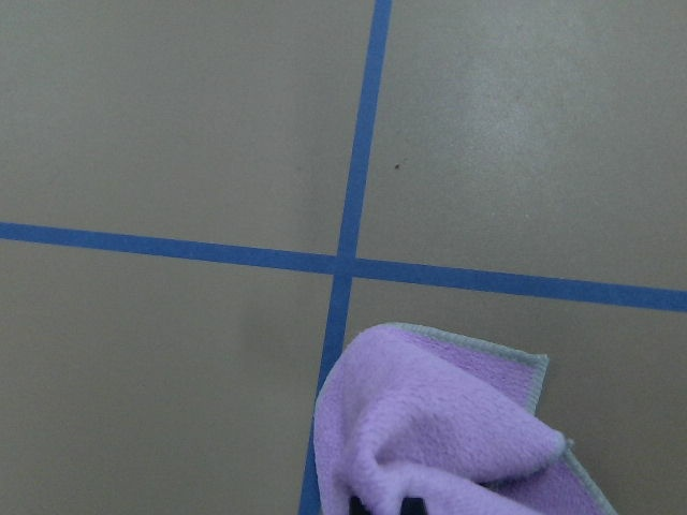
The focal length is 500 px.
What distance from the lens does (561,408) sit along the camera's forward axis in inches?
9.04

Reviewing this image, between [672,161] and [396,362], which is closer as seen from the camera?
[396,362]

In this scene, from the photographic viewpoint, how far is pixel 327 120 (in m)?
0.278

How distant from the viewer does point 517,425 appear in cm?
20.7

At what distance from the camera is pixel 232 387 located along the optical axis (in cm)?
25.4

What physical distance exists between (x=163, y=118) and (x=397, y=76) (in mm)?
139

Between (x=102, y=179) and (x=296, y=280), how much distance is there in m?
0.134

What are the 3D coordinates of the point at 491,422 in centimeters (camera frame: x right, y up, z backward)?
(6.0, -6.8, -20.4)

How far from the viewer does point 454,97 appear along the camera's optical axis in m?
0.270

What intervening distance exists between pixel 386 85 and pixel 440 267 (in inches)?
4.24

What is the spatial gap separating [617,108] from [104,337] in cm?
29.7

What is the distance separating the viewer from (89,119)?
302mm

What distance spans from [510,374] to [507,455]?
0.136ft

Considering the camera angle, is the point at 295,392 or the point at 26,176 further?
the point at 26,176

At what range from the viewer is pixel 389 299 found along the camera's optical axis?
0.829 ft

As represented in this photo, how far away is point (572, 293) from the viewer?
239 millimetres

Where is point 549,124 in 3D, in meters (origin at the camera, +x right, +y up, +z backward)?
(0.106, 0.068, -0.259)

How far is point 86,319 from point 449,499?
0.212 m

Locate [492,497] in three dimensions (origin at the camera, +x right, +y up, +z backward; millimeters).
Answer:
(54, -89, -182)

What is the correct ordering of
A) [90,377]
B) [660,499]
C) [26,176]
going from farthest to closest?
[26,176] → [90,377] → [660,499]

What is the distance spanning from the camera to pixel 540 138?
0.846ft

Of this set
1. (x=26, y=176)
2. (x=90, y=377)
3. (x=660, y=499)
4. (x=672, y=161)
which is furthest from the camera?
(x=26, y=176)

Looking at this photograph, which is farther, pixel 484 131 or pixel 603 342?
pixel 484 131
